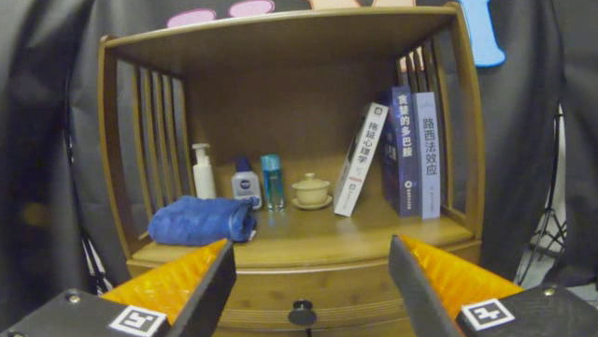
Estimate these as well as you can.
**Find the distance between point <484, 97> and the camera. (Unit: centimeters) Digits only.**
75.5

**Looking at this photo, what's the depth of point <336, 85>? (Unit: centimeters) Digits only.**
71.4

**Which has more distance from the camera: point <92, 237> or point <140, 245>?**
point <92, 237>

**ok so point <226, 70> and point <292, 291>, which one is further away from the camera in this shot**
point <226, 70>

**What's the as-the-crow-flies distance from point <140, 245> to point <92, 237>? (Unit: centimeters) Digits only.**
46.8

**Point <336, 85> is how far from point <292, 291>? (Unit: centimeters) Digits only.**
53.9

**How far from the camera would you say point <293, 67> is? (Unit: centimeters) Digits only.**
70.5

